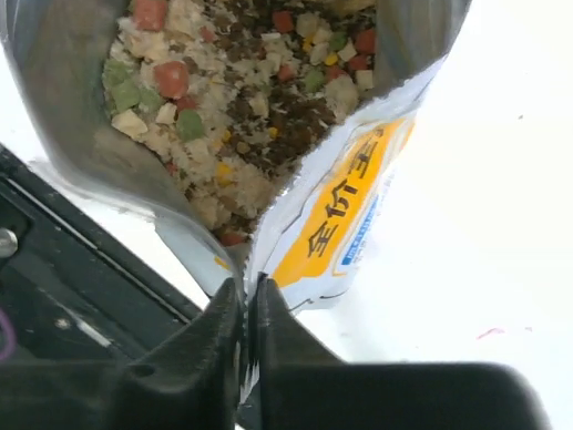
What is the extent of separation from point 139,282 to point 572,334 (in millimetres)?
413

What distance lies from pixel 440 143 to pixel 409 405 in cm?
40.4

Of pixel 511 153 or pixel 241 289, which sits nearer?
pixel 241 289

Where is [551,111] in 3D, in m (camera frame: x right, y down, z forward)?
(0.238, -0.093, 0.401)

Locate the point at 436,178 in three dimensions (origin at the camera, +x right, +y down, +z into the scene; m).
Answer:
(0.137, -0.033, 0.407)

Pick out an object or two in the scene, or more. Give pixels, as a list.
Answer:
- kibble [244,63]
- pouch [348,196]

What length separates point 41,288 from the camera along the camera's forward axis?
426mm

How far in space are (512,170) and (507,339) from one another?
157 millimetres

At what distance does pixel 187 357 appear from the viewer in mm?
81

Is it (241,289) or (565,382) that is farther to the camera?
(565,382)

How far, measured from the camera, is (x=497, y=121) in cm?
40.3

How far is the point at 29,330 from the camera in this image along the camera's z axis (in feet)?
1.40

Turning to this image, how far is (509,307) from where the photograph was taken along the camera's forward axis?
406 mm

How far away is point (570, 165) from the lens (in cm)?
40.1

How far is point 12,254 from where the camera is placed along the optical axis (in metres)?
0.42

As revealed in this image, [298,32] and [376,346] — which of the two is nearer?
[298,32]

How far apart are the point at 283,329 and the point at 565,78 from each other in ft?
1.38

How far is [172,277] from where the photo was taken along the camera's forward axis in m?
0.42
